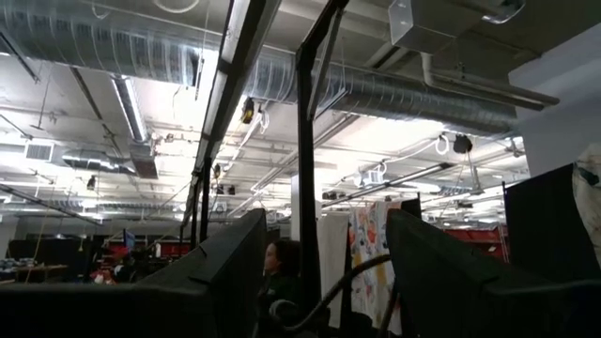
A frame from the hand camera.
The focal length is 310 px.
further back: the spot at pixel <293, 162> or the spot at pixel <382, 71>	spot at pixel <293, 162>
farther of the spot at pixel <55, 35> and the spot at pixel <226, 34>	spot at pixel <55, 35>
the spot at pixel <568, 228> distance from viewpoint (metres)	1.64
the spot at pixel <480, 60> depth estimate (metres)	2.97
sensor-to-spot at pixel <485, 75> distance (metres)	3.05
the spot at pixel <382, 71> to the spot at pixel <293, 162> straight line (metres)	2.59
